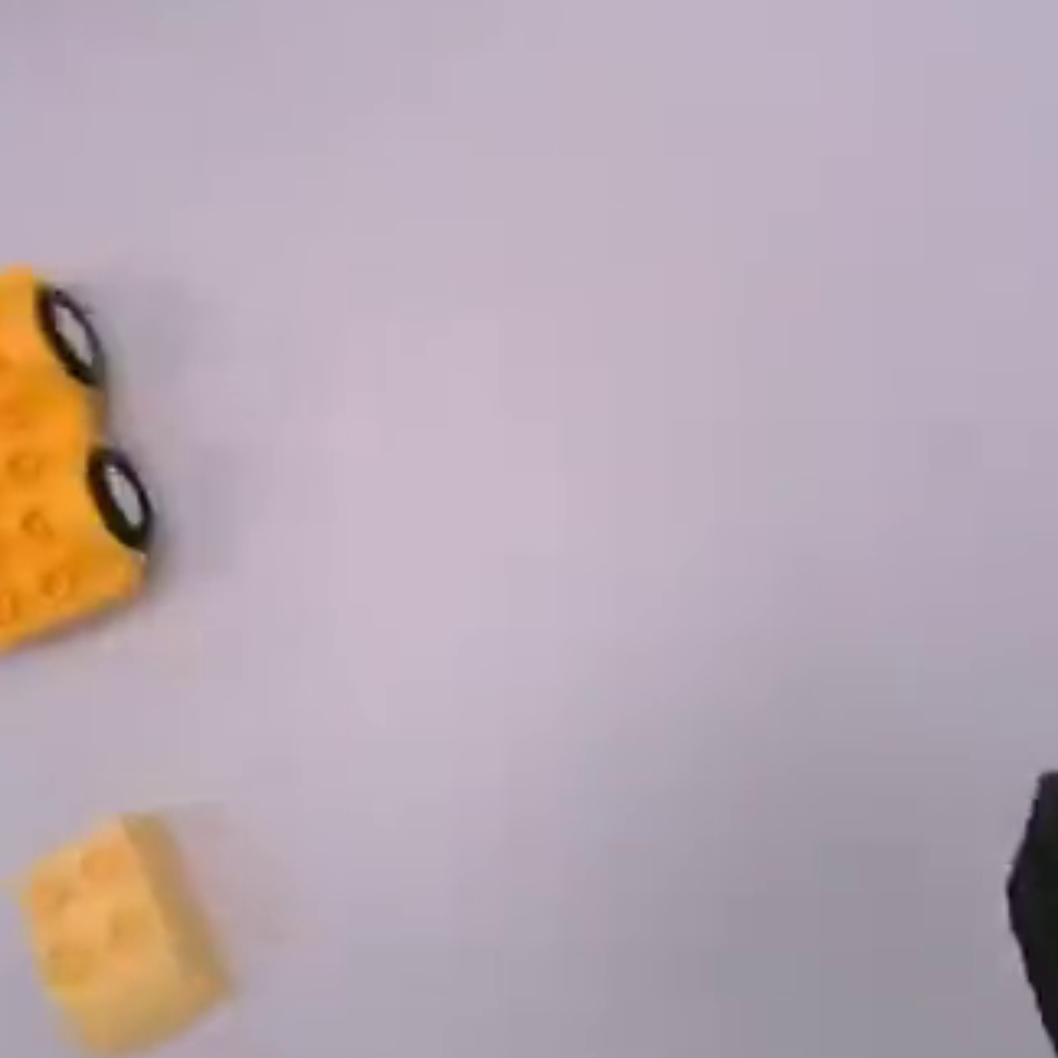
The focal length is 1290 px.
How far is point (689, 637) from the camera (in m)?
0.30
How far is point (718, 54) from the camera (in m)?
0.34
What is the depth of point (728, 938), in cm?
27.9
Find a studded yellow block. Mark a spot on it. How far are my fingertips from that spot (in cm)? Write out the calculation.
Where the fingertips would meet: at (413, 853), depth: about 9.5 cm
Studded yellow block: at (119, 938), depth: about 28.9 cm
Ahead = object depth - fingertip depth = 28.9 - 9.5 = 19.4 cm
Right of the fingertips: about -6.5 cm
Down from the fingertips: about 9.1 cm
Total distance = sqrt(ahead^2 + right^2 + down^2) = sqrt(19.4^2 + (-6.5)^2 + 9.1^2) = 22.4 cm
